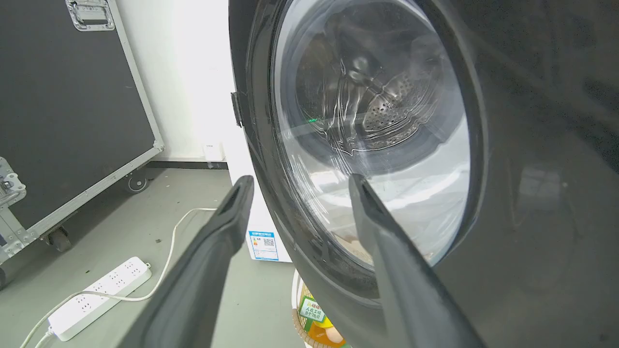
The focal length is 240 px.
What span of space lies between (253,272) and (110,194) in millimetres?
940

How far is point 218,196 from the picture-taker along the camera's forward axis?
1.02 metres

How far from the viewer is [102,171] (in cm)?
86.8

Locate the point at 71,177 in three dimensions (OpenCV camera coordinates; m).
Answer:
(-0.785, 0.027, 0.760)

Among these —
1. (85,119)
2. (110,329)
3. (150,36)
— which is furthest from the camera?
(150,36)

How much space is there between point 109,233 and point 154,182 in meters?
0.35

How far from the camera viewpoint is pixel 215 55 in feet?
1.33

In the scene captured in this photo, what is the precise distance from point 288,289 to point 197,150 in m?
0.87

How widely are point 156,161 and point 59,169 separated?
554 mm

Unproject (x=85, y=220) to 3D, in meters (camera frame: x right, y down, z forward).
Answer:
(-0.924, 0.214, 0.957)

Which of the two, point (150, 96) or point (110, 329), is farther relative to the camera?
point (150, 96)

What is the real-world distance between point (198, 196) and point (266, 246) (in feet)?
1.81

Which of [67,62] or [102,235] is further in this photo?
[102,235]

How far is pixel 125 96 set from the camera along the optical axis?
926 mm

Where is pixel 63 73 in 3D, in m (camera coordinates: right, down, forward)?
(-0.764, -0.303, 0.702)

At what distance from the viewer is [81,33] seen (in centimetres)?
73.7

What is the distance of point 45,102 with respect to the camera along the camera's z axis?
66.5 cm

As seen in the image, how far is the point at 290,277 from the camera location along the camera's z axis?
64.8cm

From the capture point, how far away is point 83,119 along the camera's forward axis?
2.563 ft

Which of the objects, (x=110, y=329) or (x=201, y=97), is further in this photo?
(x=201, y=97)

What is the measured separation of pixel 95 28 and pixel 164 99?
348 mm

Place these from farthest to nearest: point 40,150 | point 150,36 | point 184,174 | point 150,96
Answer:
point 184,174
point 150,96
point 150,36
point 40,150

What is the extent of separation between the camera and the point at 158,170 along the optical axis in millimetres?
1278
